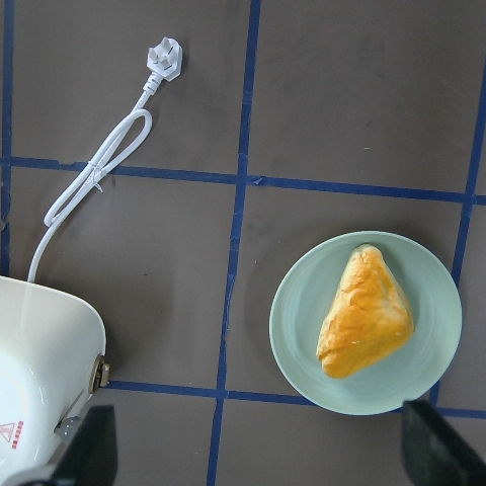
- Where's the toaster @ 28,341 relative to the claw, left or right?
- Relative to the gripper, the toaster @ 28,341 is on the left.
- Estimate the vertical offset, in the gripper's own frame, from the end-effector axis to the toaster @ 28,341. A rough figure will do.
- The TCP, moving up or down in the end effector's frame to center on the toaster @ 28,341, needs to go 5 centimetres down.
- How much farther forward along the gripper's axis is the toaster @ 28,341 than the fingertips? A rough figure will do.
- In the pointing direction, the distance still to close between the jaws and the toaster @ 28,341 is 22 centimetres.
